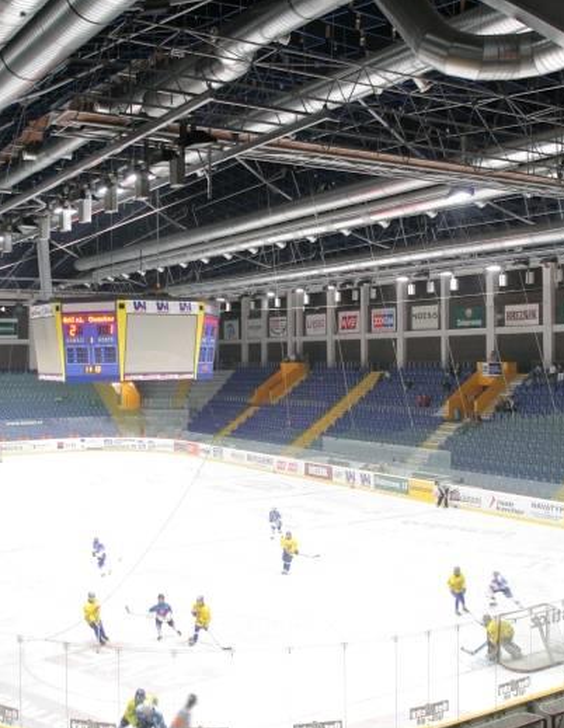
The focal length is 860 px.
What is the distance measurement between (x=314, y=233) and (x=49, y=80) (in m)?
13.8

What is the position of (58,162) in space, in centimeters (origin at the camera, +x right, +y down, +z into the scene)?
(-586, -530, 2191)

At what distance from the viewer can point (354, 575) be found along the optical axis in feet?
71.5

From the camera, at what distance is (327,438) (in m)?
39.0

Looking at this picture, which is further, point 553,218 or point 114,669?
point 553,218

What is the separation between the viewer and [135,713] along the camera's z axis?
36.5ft

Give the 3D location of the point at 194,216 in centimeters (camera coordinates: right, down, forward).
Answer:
(-336, -565, 3244)

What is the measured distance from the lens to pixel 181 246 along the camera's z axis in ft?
108

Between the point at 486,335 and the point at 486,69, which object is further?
the point at 486,335

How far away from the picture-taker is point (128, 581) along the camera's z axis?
20.9 meters

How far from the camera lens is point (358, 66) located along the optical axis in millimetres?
13701

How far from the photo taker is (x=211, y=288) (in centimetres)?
4594

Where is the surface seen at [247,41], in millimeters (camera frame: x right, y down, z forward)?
(-467, -4427, 11512)

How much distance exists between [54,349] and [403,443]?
21.2 meters

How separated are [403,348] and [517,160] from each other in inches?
1122

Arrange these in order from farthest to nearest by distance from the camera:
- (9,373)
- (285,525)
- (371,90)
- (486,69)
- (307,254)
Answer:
(9,373), (307,254), (285,525), (371,90), (486,69)

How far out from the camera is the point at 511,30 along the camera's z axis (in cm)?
1137

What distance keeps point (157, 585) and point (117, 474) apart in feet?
65.8

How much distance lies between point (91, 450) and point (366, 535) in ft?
82.1

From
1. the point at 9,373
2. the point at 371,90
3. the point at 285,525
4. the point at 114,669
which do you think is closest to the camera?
the point at 114,669

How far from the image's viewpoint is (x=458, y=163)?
18.5 m

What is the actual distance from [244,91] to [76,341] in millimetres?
7648
